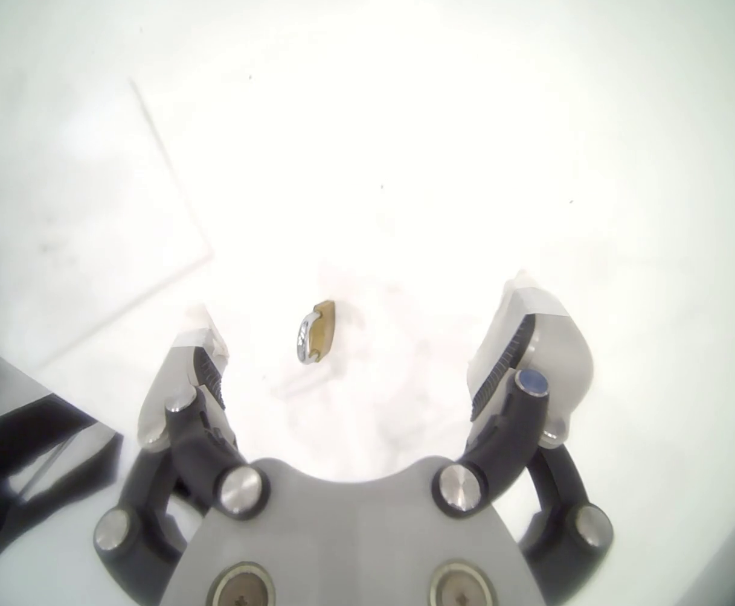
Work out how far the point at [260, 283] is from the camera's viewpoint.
25.7 cm
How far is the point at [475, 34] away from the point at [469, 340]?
23.4 cm
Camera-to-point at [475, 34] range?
20.2 cm
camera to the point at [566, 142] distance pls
20.4 cm
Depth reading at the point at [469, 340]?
23.6 cm
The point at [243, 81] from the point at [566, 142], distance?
26.6 cm
